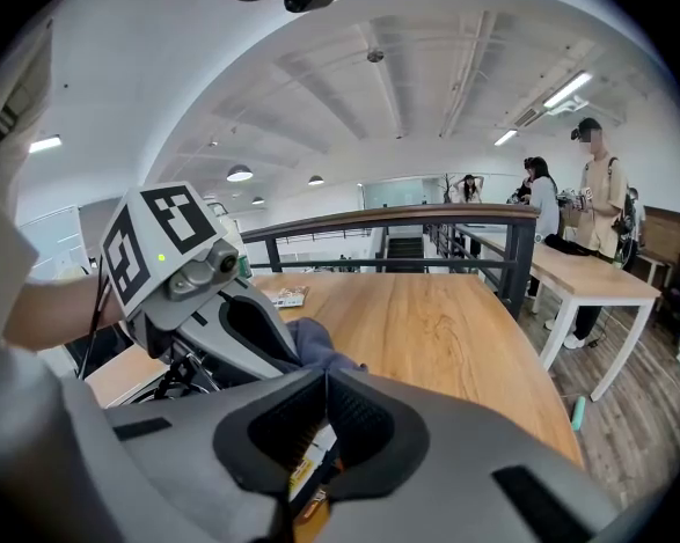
In this photo, of the point at <283, 350> and the cloth at <314, 339>, the more distant one is the cloth at <314, 339>.
The point at <410, 336> lies at roughly 31.3 cm from the camera.
The camera sees the point at <342, 197> at a depth of 584.7 cm.
